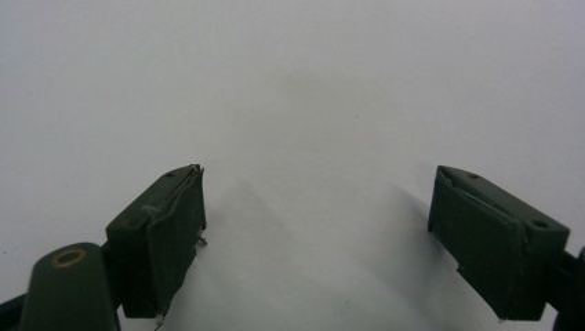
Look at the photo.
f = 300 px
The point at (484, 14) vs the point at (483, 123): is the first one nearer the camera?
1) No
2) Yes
1
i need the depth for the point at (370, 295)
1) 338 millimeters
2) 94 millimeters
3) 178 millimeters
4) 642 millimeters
2
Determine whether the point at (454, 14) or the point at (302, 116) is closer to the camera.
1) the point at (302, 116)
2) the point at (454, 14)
1
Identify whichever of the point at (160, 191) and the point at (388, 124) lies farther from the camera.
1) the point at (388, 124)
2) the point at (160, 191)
1
